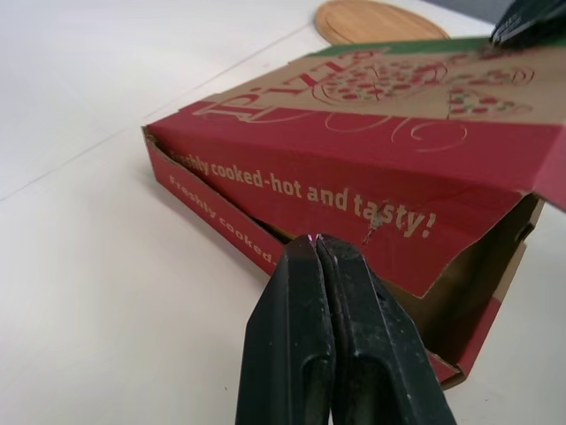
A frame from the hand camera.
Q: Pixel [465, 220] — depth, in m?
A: 0.10 metres
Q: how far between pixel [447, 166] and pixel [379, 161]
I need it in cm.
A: 2 centimetres
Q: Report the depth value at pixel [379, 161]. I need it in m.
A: 0.12 metres
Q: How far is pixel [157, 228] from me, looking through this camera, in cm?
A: 22 centimetres
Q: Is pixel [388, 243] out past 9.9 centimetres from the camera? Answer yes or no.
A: yes
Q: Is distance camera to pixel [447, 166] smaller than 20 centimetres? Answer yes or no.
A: yes
